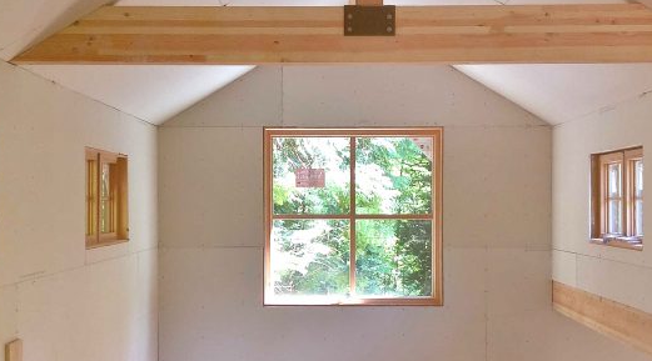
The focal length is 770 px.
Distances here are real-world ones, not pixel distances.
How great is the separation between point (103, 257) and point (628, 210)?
4.10 metres

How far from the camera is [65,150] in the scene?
4.96 meters

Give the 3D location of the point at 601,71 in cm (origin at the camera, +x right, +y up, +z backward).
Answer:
(194, 76, -547)

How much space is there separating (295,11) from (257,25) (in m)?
0.21

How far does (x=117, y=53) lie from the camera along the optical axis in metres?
4.15

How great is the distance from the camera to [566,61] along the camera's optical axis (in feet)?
13.6

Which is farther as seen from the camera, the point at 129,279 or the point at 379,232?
the point at 379,232

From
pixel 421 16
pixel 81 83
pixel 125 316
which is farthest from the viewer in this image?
pixel 125 316

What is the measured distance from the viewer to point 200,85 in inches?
276

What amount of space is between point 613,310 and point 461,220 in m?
2.03

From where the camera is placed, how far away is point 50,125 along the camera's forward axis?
4.69 meters

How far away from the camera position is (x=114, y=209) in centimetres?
650

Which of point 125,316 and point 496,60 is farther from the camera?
point 125,316

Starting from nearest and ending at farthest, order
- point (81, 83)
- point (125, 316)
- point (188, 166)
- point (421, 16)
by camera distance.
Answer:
point (421, 16) → point (81, 83) → point (125, 316) → point (188, 166)

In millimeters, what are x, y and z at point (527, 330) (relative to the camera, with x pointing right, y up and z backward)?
(2019, -1507, -7634)

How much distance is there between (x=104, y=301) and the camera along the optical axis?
581 centimetres

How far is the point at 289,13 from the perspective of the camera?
4069 mm

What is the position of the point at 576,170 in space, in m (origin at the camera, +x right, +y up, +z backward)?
(2.26, 0.09, -6.95)

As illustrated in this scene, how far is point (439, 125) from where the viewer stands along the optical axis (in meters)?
7.70

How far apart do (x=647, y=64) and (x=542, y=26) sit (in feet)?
3.57

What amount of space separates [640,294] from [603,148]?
1355 millimetres

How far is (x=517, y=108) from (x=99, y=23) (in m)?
4.74

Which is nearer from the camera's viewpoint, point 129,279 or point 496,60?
point 496,60
